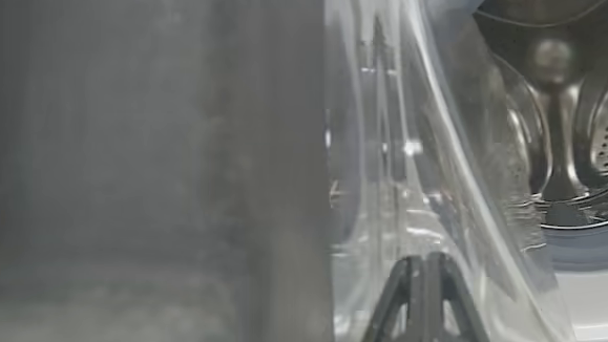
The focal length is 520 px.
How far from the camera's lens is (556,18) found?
29.51 inches

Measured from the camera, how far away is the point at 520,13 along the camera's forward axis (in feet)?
2.474

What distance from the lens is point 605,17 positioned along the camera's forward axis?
2.396 ft

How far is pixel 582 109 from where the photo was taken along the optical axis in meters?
0.783
